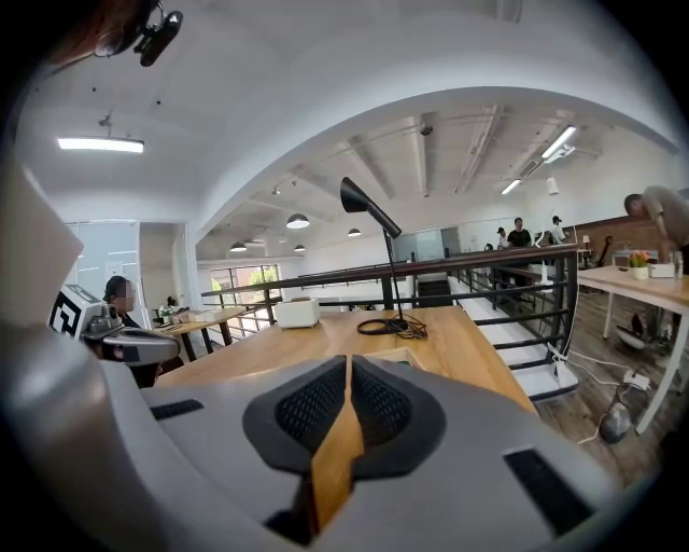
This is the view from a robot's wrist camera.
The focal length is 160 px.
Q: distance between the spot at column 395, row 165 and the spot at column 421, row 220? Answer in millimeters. Approx. 2299 millimeters
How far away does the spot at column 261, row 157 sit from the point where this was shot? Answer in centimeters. Approx. 144.3 centimeters
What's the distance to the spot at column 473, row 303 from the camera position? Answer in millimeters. Approx. 2715 millimeters
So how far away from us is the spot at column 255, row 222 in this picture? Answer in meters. Approx. 5.263 meters
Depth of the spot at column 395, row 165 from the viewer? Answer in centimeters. Approx. 383.8 centimeters
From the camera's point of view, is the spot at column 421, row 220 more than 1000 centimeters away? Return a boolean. False
